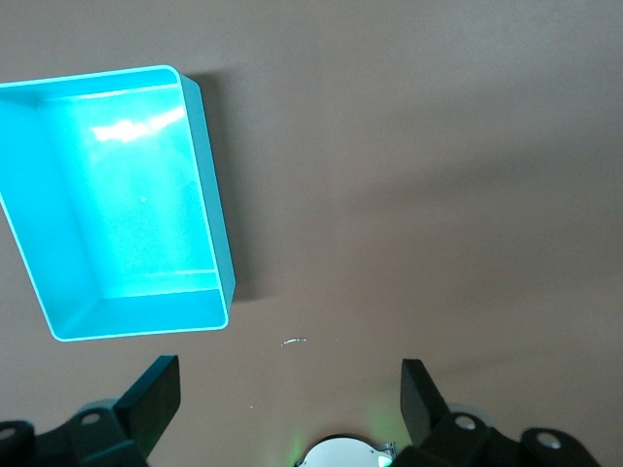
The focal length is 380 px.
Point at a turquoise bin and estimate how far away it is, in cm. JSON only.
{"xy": [111, 203], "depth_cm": 54.5}
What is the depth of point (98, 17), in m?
0.47
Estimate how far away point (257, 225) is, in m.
0.56
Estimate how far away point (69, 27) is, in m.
0.47
